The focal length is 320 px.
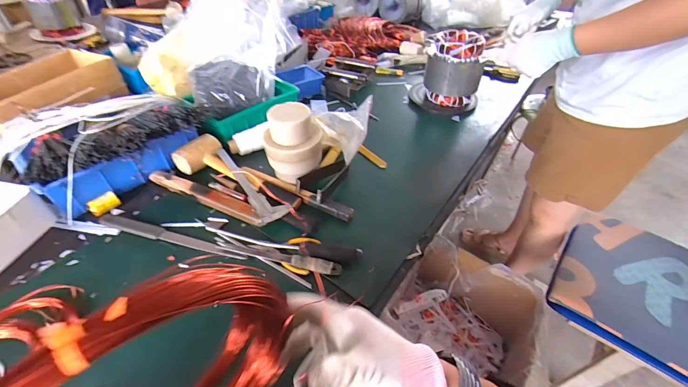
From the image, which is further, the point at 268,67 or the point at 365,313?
the point at 268,67

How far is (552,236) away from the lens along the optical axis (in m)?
1.057

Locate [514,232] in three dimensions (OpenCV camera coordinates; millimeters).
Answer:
(773, 178, 1445)

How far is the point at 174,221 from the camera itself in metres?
0.592

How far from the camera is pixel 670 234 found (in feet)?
6.329

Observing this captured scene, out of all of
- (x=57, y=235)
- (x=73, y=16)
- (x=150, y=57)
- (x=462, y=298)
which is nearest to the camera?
(x=57, y=235)

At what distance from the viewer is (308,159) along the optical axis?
60.8cm

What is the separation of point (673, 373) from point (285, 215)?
3.143ft

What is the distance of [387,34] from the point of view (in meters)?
1.315

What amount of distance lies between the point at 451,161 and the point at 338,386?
2.247ft

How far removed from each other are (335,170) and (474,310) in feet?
2.296

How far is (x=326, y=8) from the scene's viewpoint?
146.1cm

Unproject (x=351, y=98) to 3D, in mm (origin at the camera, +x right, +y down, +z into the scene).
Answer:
(22, -289, 972)

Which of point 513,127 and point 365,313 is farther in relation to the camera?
point 513,127

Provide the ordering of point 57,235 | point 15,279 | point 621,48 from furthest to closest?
point 621,48, point 57,235, point 15,279

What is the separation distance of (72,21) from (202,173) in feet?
3.847

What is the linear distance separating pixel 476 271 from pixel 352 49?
87.8 centimetres

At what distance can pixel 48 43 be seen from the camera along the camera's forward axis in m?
1.230

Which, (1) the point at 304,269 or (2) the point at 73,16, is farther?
(2) the point at 73,16

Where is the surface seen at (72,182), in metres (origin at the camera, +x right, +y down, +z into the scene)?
(-0.475, -0.019, 0.558)

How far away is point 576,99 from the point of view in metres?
0.827

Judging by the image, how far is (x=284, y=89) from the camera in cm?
84.3

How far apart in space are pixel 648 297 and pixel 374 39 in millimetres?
1186
